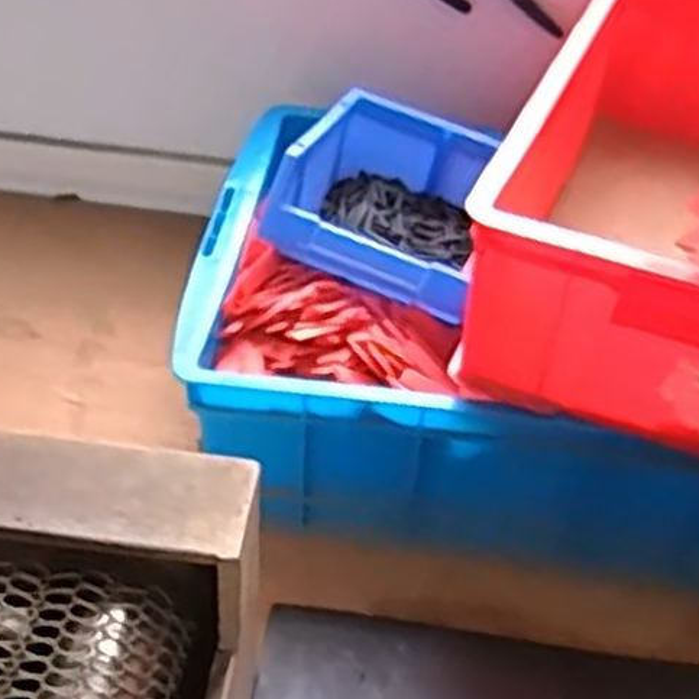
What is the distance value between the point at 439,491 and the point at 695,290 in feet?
0.805

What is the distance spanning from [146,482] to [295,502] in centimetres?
23.5

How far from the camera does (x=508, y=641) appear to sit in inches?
30.28

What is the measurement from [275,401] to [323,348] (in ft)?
0.218

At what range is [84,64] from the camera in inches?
42.32

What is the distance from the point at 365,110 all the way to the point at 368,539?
0.360 m

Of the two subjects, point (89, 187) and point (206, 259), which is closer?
point (206, 259)

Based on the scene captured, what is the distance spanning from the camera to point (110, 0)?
104.2cm

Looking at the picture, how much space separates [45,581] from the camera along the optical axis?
545 millimetres

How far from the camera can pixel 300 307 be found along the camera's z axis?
79.8cm

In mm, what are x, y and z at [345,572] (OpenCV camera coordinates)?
(-3, 170, 789)

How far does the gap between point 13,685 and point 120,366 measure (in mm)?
503

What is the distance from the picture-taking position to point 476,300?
68.3cm

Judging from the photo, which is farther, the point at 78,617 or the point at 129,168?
the point at 129,168

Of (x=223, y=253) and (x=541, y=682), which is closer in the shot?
(x=541, y=682)

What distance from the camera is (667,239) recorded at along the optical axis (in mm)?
855

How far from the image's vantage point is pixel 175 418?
0.937 metres

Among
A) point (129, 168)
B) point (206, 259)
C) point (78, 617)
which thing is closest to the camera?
point (78, 617)

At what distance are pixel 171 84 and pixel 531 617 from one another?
64.5 centimetres

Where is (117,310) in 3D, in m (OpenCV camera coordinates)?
(-0.230, -0.037, 1.046)

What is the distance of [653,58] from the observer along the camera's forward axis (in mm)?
933

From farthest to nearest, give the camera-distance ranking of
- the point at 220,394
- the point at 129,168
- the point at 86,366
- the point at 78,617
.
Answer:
the point at 129,168 > the point at 86,366 > the point at 220,394 > the point at 78,617

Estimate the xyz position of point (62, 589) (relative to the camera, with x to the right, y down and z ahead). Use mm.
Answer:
(-152, 127, 542)
